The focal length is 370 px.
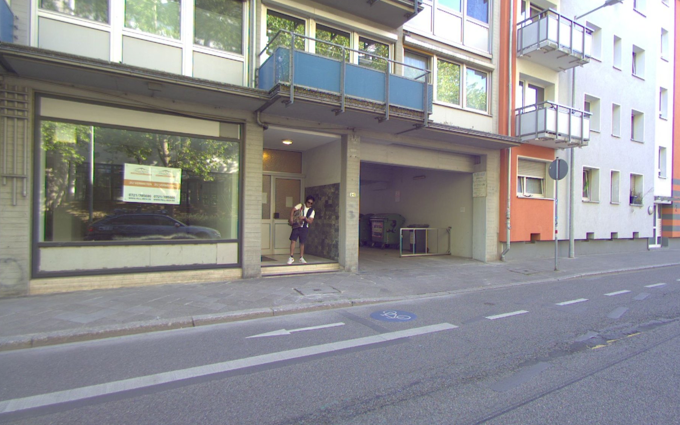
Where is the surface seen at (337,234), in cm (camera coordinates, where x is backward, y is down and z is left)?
(-964, 56, 5)

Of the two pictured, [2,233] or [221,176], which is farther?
[221,176]

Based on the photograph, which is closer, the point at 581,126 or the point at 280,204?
the point at 280,204

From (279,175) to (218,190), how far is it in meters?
2.06

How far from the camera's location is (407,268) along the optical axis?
9929 millimetres

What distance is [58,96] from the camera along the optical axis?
6608 mm

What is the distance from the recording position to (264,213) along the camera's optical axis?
1093cm

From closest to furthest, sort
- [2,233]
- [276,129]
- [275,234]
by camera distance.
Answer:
[2,233]
[276,129]
[275,234]

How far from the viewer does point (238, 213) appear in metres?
8.25

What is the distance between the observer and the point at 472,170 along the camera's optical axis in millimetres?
12443

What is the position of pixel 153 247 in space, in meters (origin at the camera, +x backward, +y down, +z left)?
(-7.42, 0.66, 3.68)

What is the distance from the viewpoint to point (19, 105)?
6268mm

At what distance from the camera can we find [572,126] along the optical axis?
12.3 meters

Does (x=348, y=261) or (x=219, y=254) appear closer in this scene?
(x=219, y=254)

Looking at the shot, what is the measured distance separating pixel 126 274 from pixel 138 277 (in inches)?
8.6

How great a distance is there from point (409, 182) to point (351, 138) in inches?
257

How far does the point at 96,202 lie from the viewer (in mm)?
18640

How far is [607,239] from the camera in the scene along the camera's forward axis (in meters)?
16.0

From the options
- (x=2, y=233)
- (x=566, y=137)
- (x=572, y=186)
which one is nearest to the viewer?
(x=2, y=233)

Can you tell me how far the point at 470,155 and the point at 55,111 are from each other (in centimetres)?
1111

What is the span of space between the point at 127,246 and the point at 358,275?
15.9ft

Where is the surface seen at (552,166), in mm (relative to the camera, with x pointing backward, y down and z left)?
(-10985, -1303, -6283)

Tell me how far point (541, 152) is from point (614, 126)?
18.0 feet
